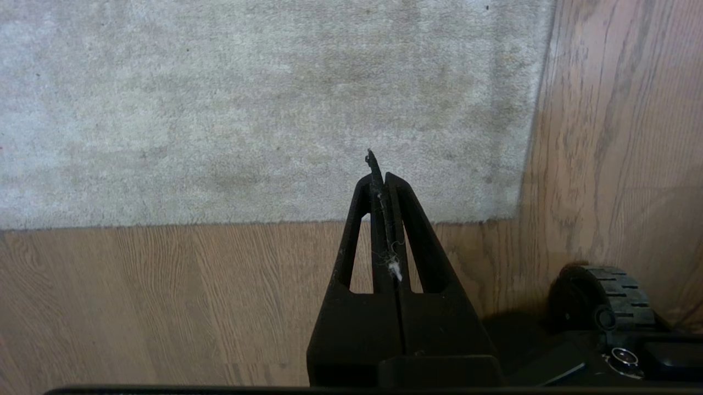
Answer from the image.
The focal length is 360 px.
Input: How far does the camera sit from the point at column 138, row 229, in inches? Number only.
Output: 21.6
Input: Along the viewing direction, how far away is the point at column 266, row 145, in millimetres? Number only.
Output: 483
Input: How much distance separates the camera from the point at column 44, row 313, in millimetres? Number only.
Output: 637
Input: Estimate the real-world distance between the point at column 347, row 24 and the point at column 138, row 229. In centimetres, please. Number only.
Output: 43.2
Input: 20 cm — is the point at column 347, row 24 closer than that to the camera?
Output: No
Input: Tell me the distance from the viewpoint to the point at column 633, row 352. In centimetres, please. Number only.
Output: 36.6
